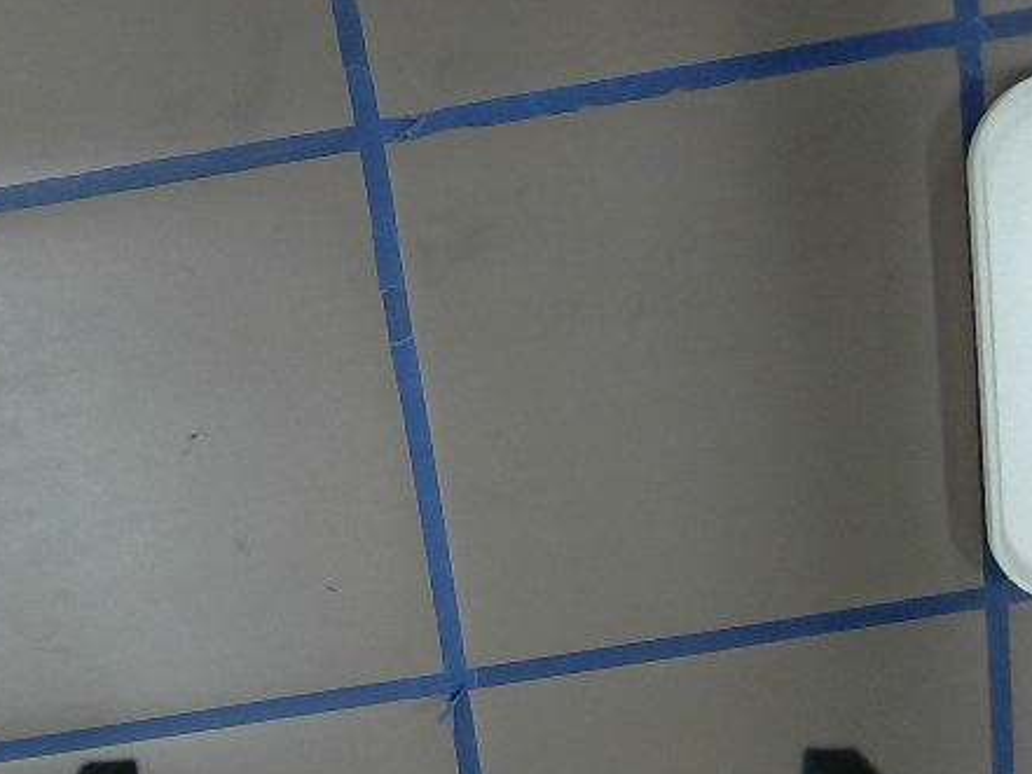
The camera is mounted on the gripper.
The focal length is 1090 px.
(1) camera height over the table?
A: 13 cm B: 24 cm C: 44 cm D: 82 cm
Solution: C
